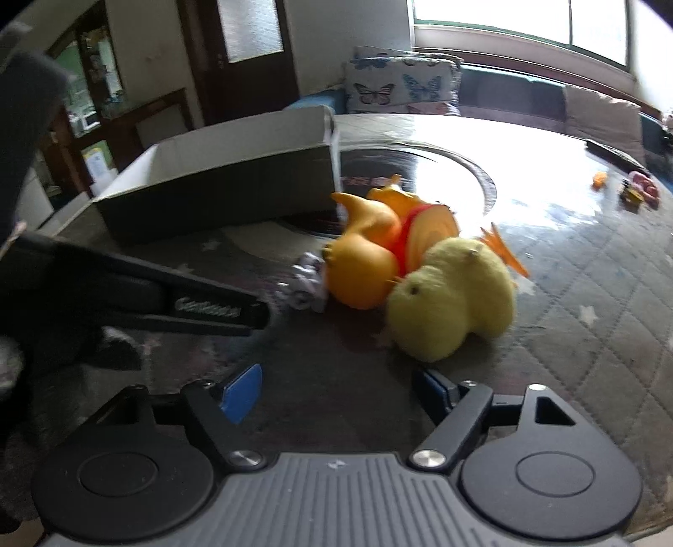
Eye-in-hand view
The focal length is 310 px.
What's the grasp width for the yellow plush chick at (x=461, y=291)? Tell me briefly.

Probably around 5.1 centimeters.

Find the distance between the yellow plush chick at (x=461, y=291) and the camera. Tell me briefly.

14.8 centimeters from the camera.

